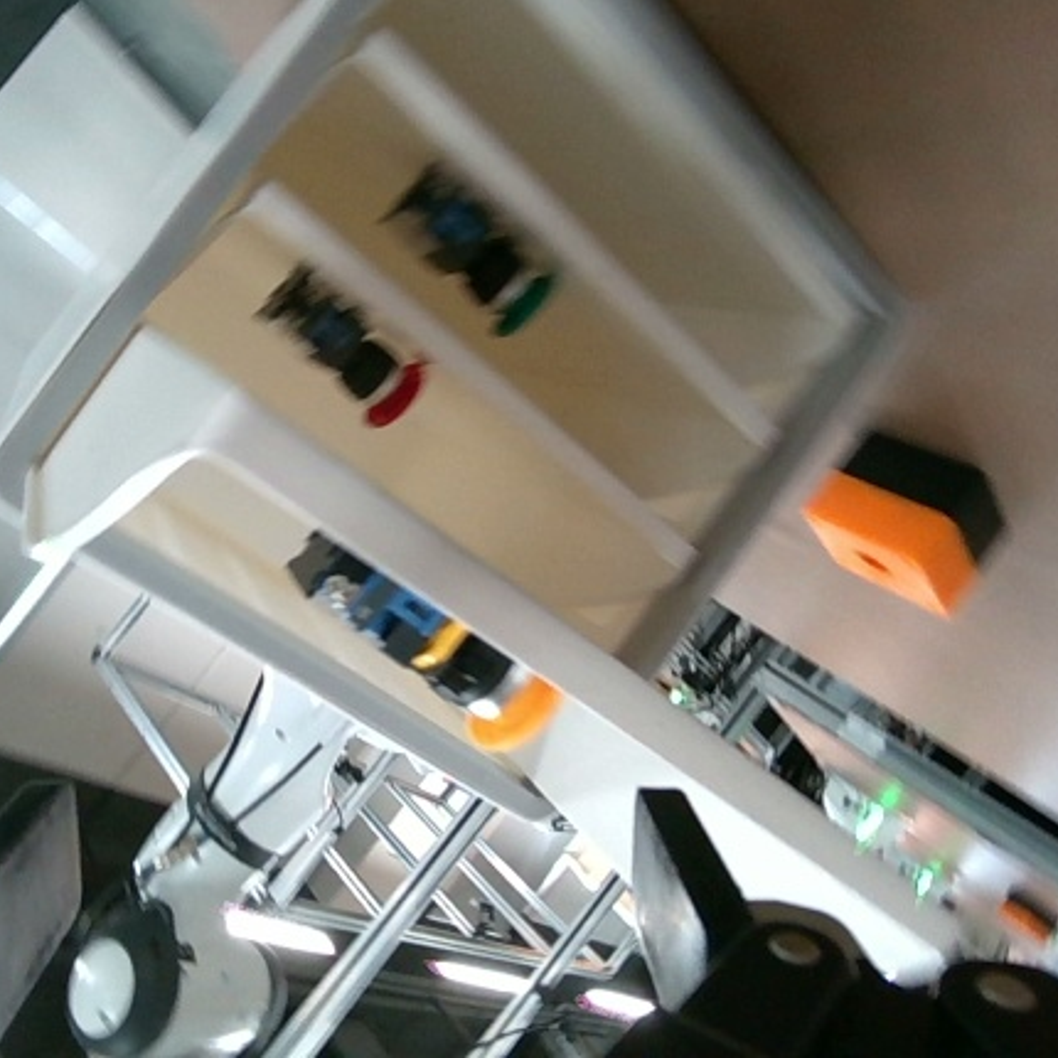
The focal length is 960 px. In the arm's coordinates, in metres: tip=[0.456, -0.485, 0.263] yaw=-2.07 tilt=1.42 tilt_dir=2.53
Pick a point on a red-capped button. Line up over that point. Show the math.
Red-capped button: at (357, 365)
Spot straight below the gripper: above the picture
Offset right in the picture: about -0.097 m
Offset up in the picture: about -0.259 m
Picture right, in the arm's axes = (cos(yaw), sin(yaw)) = (cos(-2.07), sin(-2.07)) = (-0.479, -0.878)
Picture up, in the arm's axes = (-sin(yaw), cos(yaw)) = (0.878, -0.479)
Move = offset right * picture right + offset up * picture up = -0.097 * (-0.479, -0.878) + (-0.259) * (0.878, -0.479) = (-0.181, 0.209) m
New position = tip + move = (0.456, -0.485) + (-0.181, 0.209) = (0.275, -0.276) m
Distance to move = sqrt((-0.181)^2 + 0.209^2) = 0.276 m
Lined up to begin with (within 0.02 m)? 0.276 >= 0.02, so no
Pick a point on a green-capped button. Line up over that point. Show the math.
Green-capped button: at (481, 271)
Spot straight below the gripper: above the picture
Offset right in the picture: about -0.075 m
Offset up in the picture: about -0.240 m
Picture right, in the arm's axes = (cos(yaw), sin(yaw)) = (cos(-2.07), sin(-2.07)) = (-0.479, -0.878)
Picture up, in the arm's axes = (-sin(yaw), cos(yaw)) = (0.878, -0.479)
Move = offset right * picture right + offset up * picture up = -0.075 * (-0.479, -0.878) + (-0.240) * (0.878, -0.479) = (-0.175, 0.181) m
New position = tip + move = (0.456, -0.485) + (-0.175, 0.181) = (0.281, -0.304) m
Distance to move = sqrt((-0.175)^2 + 0.181^2) = 0.252 m
Lined up to begin with (within 0.02 m)? 0.252 >= 0.02, so no
